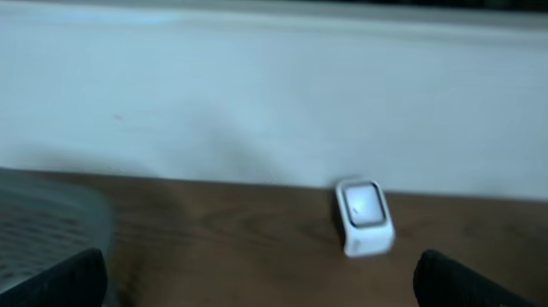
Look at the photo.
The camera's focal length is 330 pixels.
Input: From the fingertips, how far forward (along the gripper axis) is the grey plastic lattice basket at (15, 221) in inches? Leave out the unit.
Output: 10.1
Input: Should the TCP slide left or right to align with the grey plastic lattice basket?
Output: left
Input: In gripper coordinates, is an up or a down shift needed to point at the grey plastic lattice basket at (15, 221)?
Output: down
